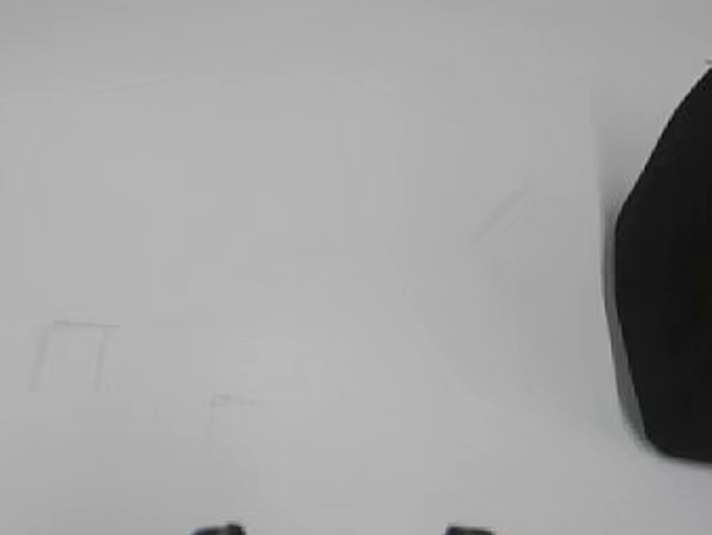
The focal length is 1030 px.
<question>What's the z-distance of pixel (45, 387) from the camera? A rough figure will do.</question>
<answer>Estimated at 42 centimetres.</answer>
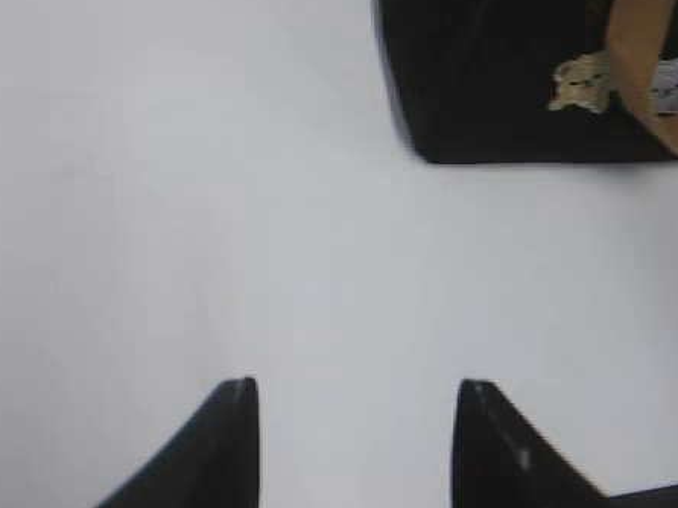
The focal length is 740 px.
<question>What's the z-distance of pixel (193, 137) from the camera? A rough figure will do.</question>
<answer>Estimated at 38 centimetres.</answer>
